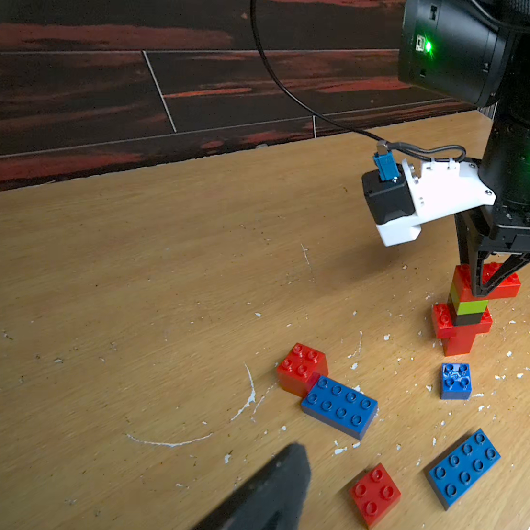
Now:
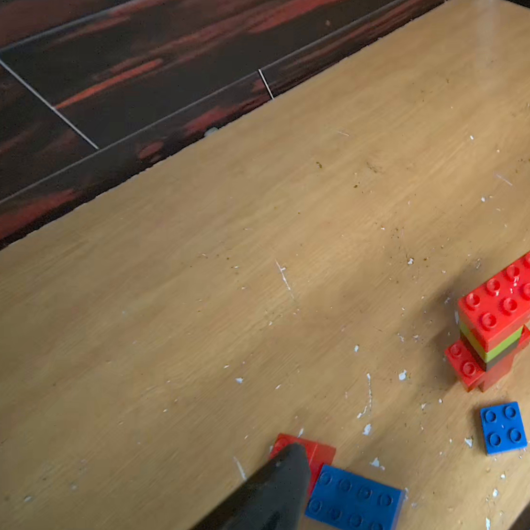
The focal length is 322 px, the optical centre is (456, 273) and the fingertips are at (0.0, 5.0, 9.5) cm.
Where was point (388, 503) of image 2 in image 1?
[367, 405]
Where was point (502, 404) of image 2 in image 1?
[458, 364]
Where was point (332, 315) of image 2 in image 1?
[339, 288]
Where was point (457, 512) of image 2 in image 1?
[413, 430]
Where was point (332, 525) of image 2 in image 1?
[323, 414]
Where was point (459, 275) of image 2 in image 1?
[439, 283]
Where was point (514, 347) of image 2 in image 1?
[478, 320]
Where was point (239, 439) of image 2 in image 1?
[251, 353]
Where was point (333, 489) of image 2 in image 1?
[328, 391]
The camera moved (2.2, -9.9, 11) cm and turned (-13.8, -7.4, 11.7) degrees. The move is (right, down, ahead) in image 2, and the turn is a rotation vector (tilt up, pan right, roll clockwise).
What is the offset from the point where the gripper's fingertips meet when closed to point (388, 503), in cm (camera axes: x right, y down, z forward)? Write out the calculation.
Match in image 1: (367, 405)
Lens distortion: small
Corrected for the turn = (367, 405) rotated by (13.8, 7.4, -11.7) degrees = (433, 329)
Parallax in y = 329 − 503 = -174 px
Pixels from centre = 329 − 273 = 56 px
Depth = (focal length × move down − pixels from centre × move ahead) / parallax = (322 × (-9.9) − 56 × 11) / (-174) = (-3187.8 − 616) / (-174) = -3803.8 / (-174) = 21.9 cm
Right of the camera ≈ -4.7 cm
Down from the camera ≈ 14.6 cm
Offset = (right, down, depth) − fingertips = (-4.7, 14.6, 21.9) − (0.0, 5.0, 9.5) = (-4.7, 9.6, 12.4) cm
Between the fingers? no
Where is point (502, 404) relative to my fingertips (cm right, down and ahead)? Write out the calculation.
Match in image 1: (458, 364)
Lens distortion: small
Corrected for the turn = (458, 364) rotated by (13.8, 7.4, -11.7) degrees = (509, 279)
Parallax in y = 279 − 404 = -125 px
Pixels from centre = 279 − 273 = 6 px
Depth = (focal length × move down − pixels from centre × move ahead) / parallax = (322 × (-9.9) − 6 × 11) / (-125) = (-3187.8 − 66) / (-125) = -3253.8 / (-125) = 26.0 cm
Right of the camera ≈ 3.7 cm
Down from the camera ≈ 9.9 cm
Offset = (right, down, depth) − fingertips = (3.7, 9.9, 26.0) − (0.0, 5.0, 9.5) = (3.7, 4.9, 16.5) cm
Between the fingers? no
